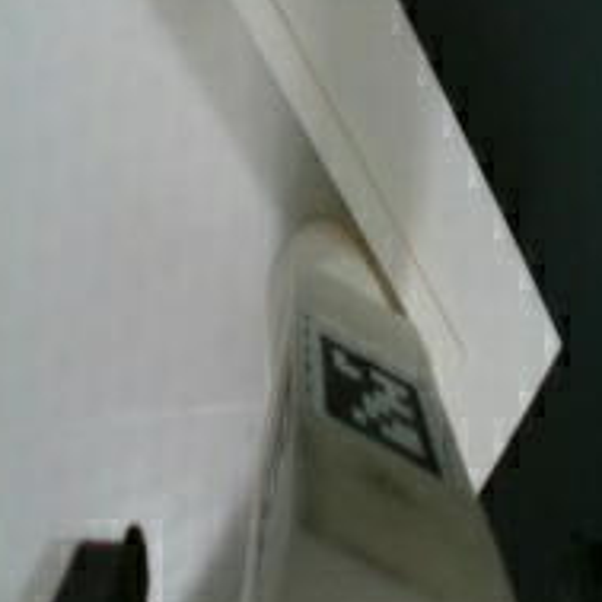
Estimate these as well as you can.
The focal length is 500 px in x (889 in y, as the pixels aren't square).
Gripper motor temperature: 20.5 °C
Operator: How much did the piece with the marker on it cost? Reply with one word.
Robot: Unknown
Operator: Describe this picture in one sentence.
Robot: A whitish piece with a rounded end and a black-and-white square marker rests against the raised edge of a white panel, with a dark area to the right.
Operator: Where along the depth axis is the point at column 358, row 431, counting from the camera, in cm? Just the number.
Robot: 7.9
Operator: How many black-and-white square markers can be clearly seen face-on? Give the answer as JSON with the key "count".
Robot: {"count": 1}
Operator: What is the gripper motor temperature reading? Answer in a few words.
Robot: 20.5 °C
